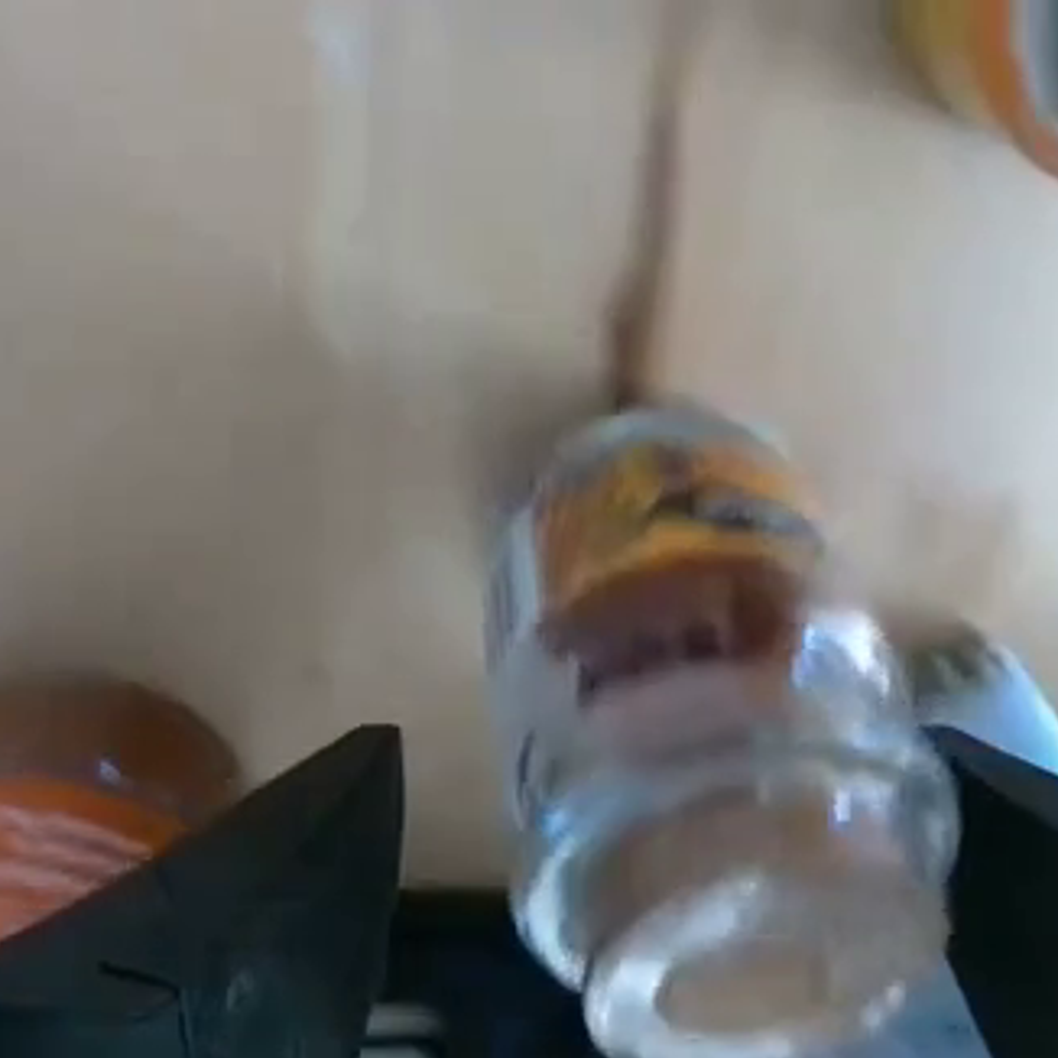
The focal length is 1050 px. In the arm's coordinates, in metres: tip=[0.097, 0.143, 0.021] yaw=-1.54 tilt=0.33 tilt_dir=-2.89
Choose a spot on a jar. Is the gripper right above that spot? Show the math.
Jar: pixel (725, 777)
Going straight down, the gripper lands at: (662, 765)
Offset right in the image ≈ 0.000 m
Offset up in the image ≈ 0.025 m
Image right, in the arm's axes = (cos(yaw), sin(yaw)) = (cos(-1.54), sin(-1.54)) = (0.031, -1.000)
Image up, in the arm's axes = (-sin(yaw), cos(yaw)) = (1.000, 0.031)
Move = offset right × image right + offset up × image up = 0.000 × (0.031, -1.000) + 0.025 × (1.000, 0.031) = (0.025, 0.001) m
Target = tip + move = (0.097, 0.143) + (0.025, 0.001) = (0.122, 0.144) m
Length of the move = √(0.025² + 0.001²) = 0.025 m
Lined up (within 0.02 m)? 0.025 ≥ 0.02, so no
